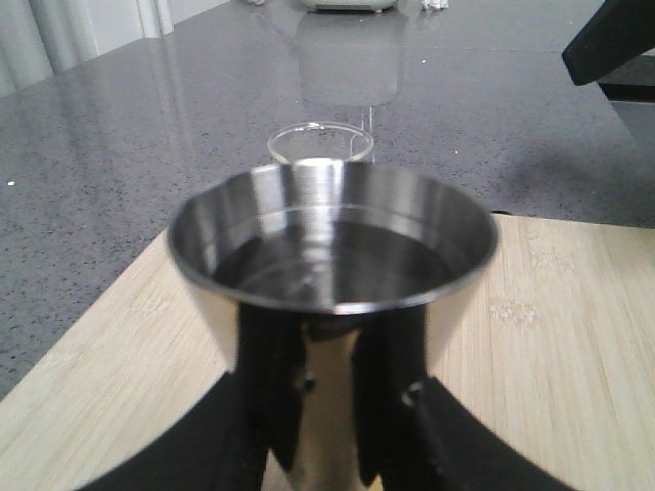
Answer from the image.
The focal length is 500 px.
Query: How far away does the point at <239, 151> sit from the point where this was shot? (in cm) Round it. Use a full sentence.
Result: The camera is separated from the point at <239, 151> by 43 centimeters.
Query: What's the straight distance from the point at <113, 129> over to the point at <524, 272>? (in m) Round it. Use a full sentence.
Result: The 3D distance between the point at <113, 129> and the point at <524, 272> comes to 0.38 meters.
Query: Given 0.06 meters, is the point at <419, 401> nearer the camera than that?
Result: nope
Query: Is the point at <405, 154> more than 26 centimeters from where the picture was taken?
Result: yep
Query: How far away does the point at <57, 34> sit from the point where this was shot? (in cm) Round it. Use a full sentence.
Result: From the viewpoint of this photo, the point at <57, 34> is 63 centimeters away.
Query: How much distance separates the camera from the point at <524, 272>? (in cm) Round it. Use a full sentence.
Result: The z-distance from the camera to the point at <524, 272> is 25 centimeters.
